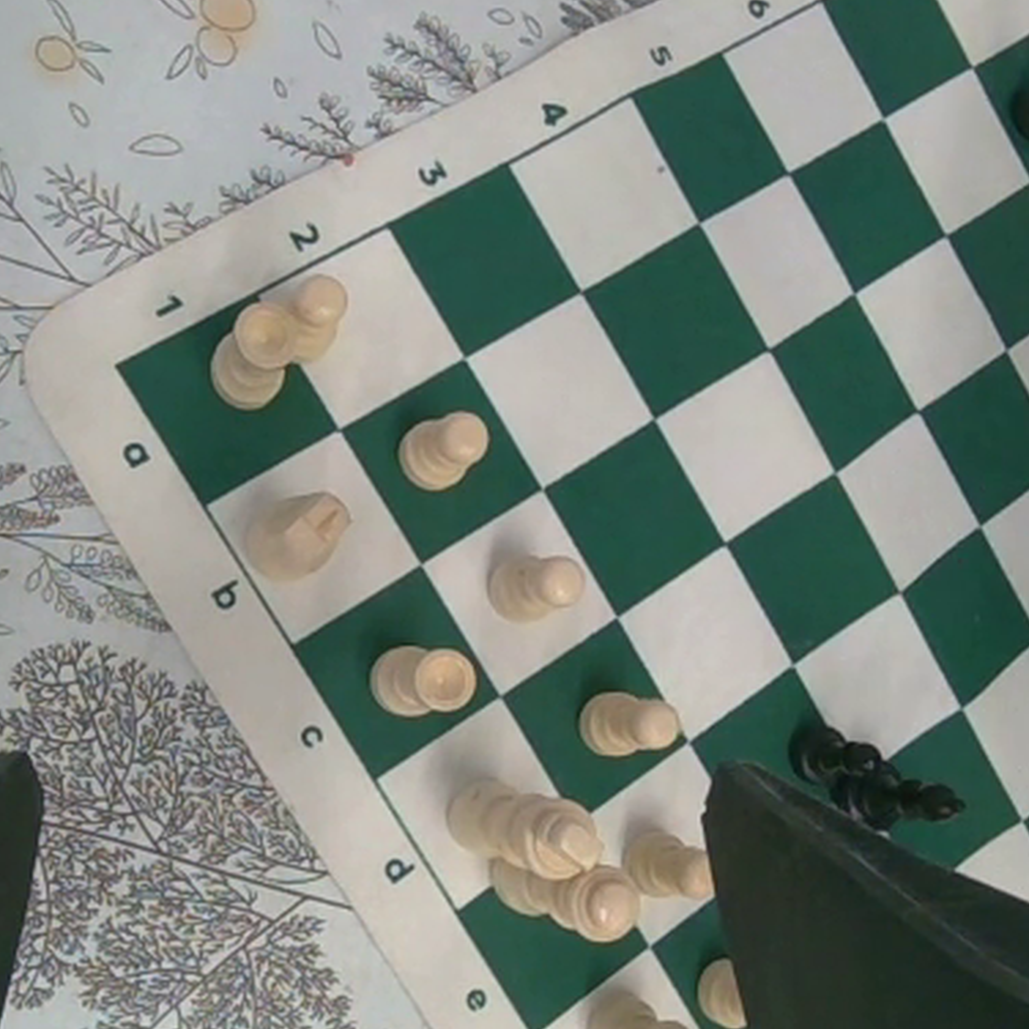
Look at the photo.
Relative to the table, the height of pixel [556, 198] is 0 cm.
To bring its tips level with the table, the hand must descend 12 cm.
